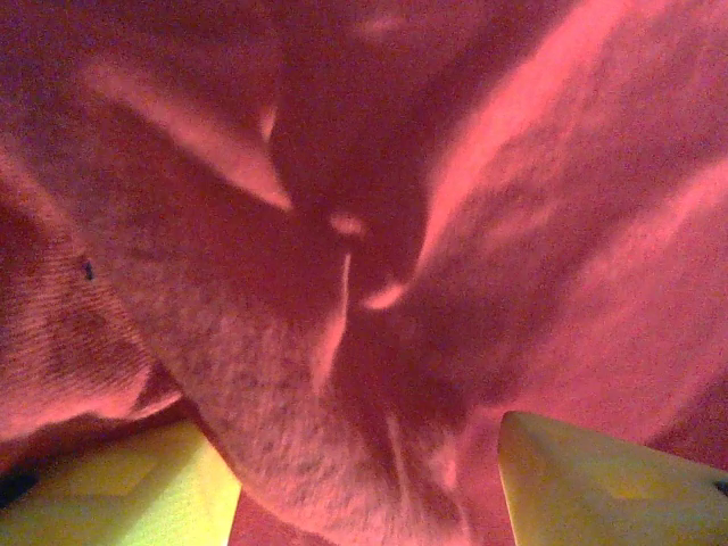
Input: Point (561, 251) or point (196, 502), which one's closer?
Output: Point (196, 502)
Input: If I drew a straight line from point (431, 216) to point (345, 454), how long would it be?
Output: About 4.7 cm
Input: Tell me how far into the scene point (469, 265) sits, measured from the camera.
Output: About 9.4 cm
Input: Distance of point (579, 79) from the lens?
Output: About 8.9 cm
